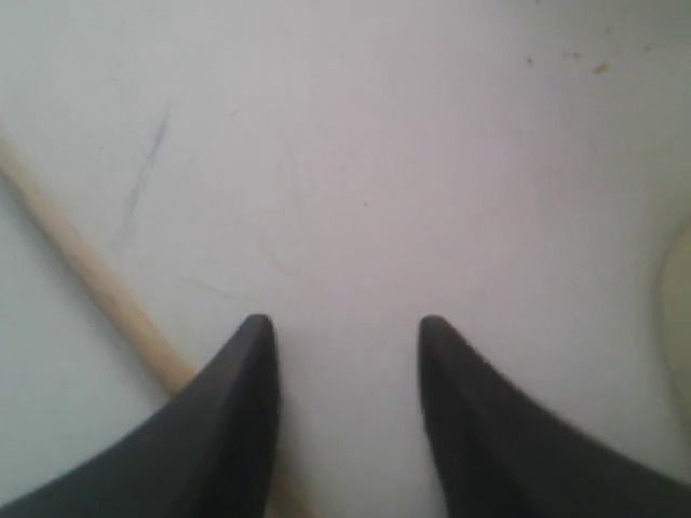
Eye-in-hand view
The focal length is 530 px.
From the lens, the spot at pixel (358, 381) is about 13.2 centimeters away.
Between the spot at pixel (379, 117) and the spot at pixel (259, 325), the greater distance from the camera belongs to the spot at pixel (379, 117).
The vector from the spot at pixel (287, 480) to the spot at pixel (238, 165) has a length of 7.9 centimeters.
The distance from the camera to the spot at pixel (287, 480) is 12.6 centimeters.
